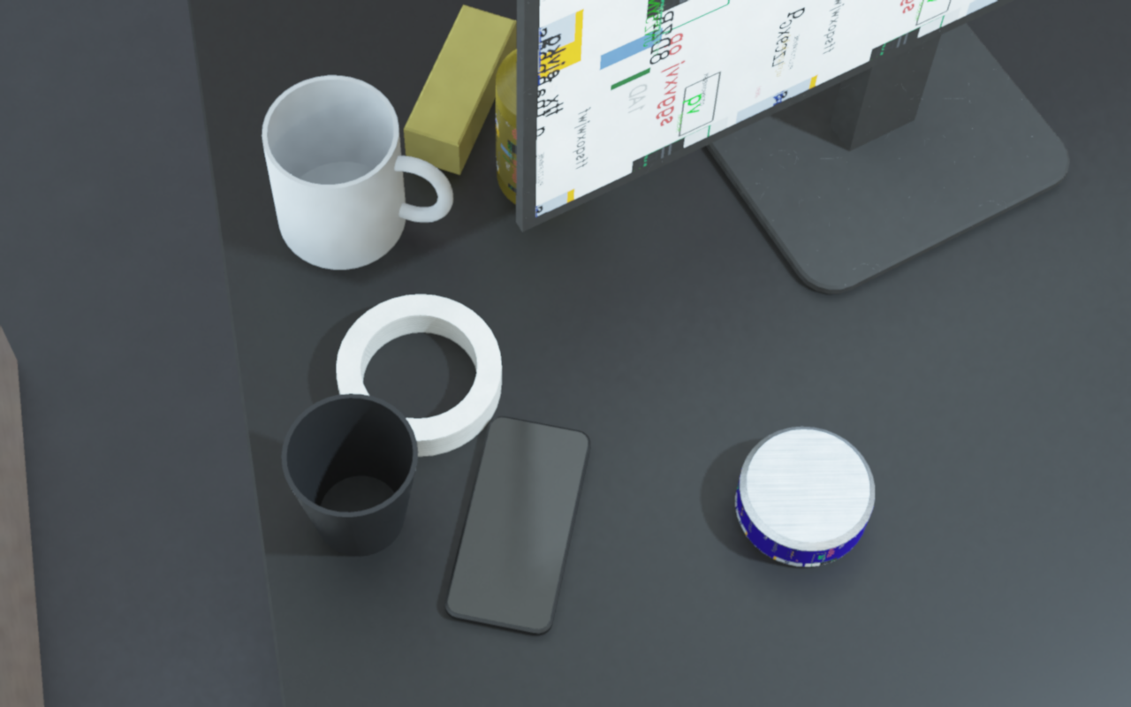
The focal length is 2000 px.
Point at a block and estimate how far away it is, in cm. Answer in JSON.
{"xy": [459, 89], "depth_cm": 137.9}
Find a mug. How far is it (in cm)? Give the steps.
Pixel: (340, 150)
Edges: (288, 89), (390, 248)
Apparent size = sqrt((390 - 288)**2 + (248 - 89)**2) = 189 px
Physical size ~ 12.9 cm
Distance from the camera = focal length * physical size / apparent size = 2000 * 12.9 / 189 = 136.5 cm
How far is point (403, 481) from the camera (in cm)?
124.3
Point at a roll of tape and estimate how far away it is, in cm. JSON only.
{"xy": [439, 323], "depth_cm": 131.7}
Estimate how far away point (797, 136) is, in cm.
140.1
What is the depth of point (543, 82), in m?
1.094
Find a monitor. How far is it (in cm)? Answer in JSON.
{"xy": [802, 163], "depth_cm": 139.1}
